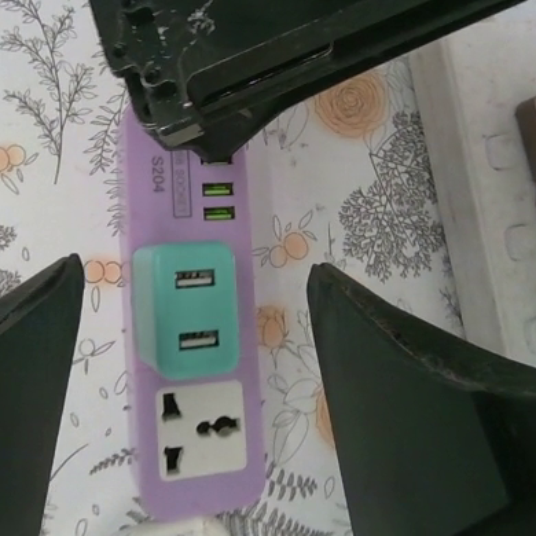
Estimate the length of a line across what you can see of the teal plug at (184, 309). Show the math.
True size ≈ 4.3 cm
Edge pixels: (181, 244), (189, 379)
Size in the image = √((189 - 181)² + (379 - 244)²) = 135 px
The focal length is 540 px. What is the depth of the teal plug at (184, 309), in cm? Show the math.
Depth = focal length · true size / size in the image = 540 · 4.3 / 135 = 17.2 cm
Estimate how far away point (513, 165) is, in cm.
24.4
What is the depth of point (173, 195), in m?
0.206
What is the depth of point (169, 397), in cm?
19.7
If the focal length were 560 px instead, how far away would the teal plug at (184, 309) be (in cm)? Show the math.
Depth = focal length · true size / size in the image = 560 · 4.3 / 135 = 17.8 cm
